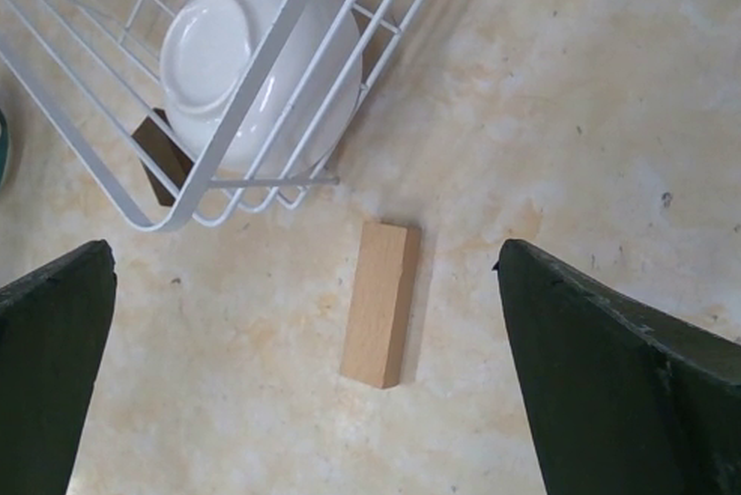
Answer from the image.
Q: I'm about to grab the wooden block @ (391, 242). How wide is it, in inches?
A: 1.1 inches
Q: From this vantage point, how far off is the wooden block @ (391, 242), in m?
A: 0.305 meters
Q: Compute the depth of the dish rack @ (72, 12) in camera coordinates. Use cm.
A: 52.5 centimeters
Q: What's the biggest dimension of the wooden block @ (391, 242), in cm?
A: 7.4 centimeters
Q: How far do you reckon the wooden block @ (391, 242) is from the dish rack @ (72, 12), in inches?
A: 14.1 inches
